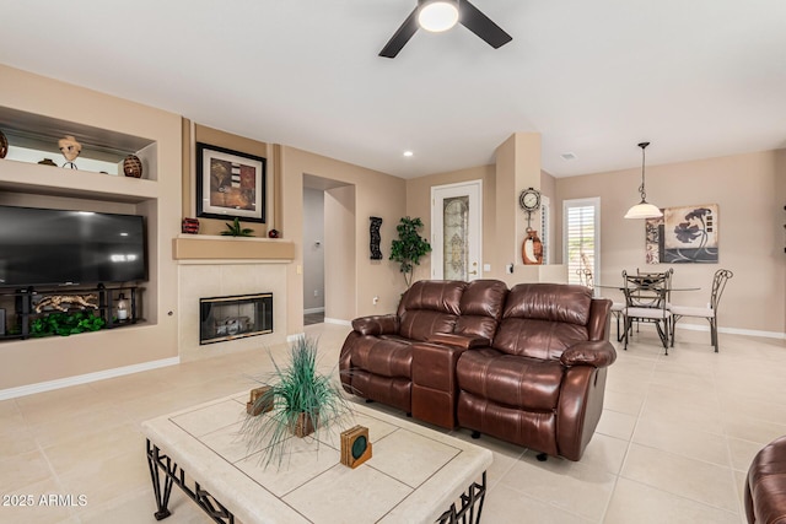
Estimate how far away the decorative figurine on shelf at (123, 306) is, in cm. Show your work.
Edge pixels: (122, 293), (122, 322)
Real size ≈ 32.6 cm
Size in the image = 322 − 293 = 29 px
Focal length ≈ 360 px
Depth = focal length × real size ÷ size in the image = 360 × 32.6 ÷ 29 = 404.7 cm
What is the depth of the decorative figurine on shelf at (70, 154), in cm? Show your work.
Edge pixels: (70, 135), (70, 169)
Real size ≈ 34.1 cm
Size in the image = 169 − 135 = 34 px
Depth = focal length × real size ÷ size in the image = 360 × 34.1 ÷ 34 = 361.1 cm
